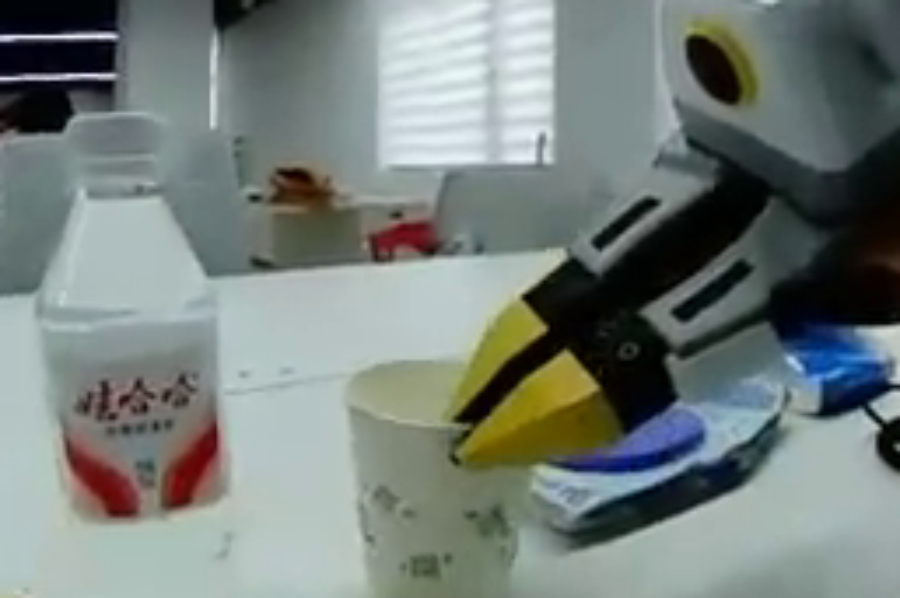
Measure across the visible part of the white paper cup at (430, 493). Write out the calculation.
True size ≈ 5.5 cm
Opposite edges: (360, 500), (527, 484)
Apparent size = √((527 − 360)² + (500 − 484)²) = 168 px
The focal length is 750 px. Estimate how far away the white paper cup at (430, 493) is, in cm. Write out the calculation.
Distance from the camera = focal length × true size ÷ apparent size = 750 × 5.5 ÷ 168 = 24.6 cm
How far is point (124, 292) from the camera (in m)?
0.18
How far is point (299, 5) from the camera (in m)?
5.65
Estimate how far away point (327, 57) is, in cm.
530.4
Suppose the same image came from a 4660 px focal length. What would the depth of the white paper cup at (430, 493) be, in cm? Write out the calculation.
Distance from the camera = focal length × true size ÷ apparent size = 4660 × 5.5 ÷ 168 = 152.6 cm
